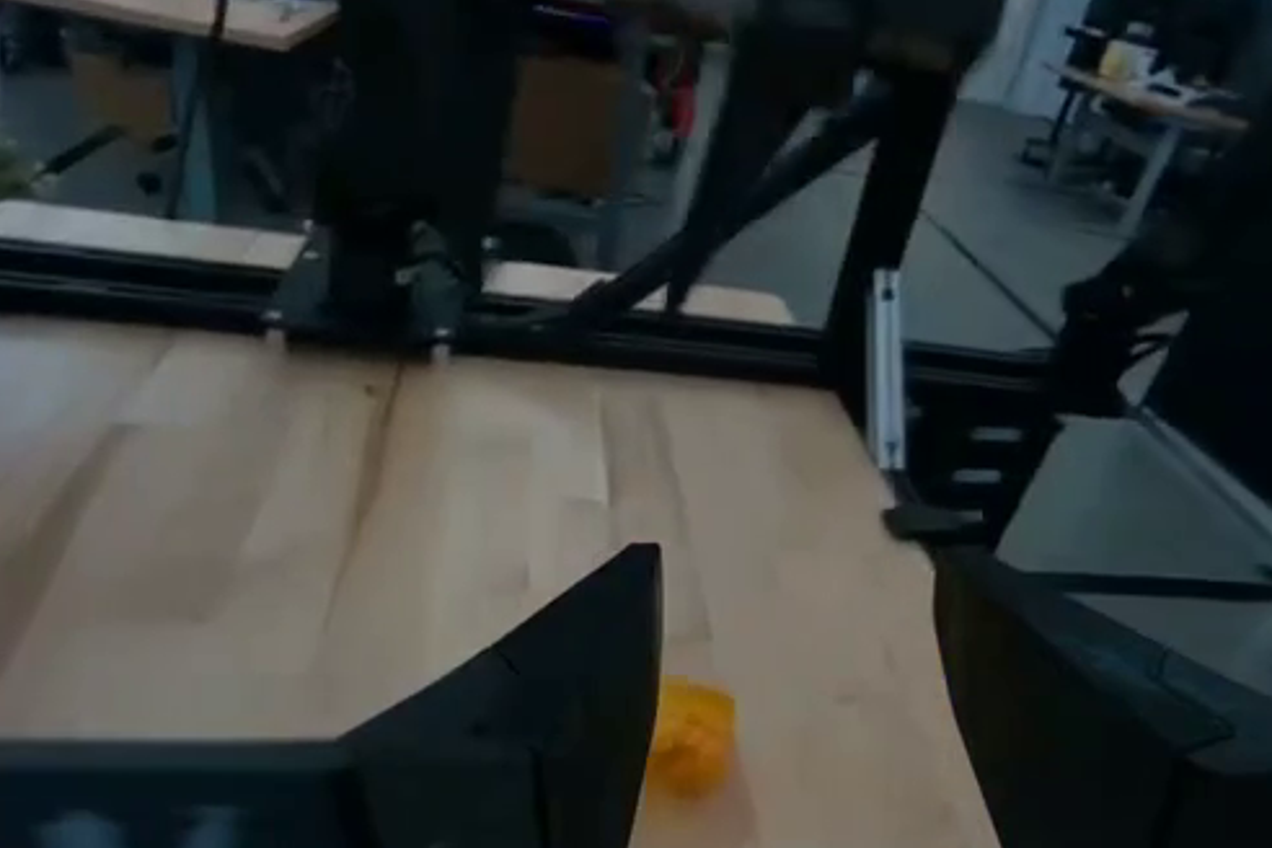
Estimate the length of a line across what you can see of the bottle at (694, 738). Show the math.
Actual size ~ 5.1 cm
Endpoints: (684, 800), (704, 683)
Apparent size = sqrt((704 - 684)**2 + (800 - 683)**2) = 119 px
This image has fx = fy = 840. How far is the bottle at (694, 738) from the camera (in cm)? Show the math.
Depth = focal length * actual size / apparent size = 840 * 5.1 / 119 = 36.0 cm
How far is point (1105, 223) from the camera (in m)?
4.852
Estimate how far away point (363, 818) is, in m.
0.035
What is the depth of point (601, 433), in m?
0.569
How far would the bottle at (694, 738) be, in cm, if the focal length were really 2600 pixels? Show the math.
Depth = focal length * actual size / apparent size = 2600 * 5.1 / 119 = 111.4 cm
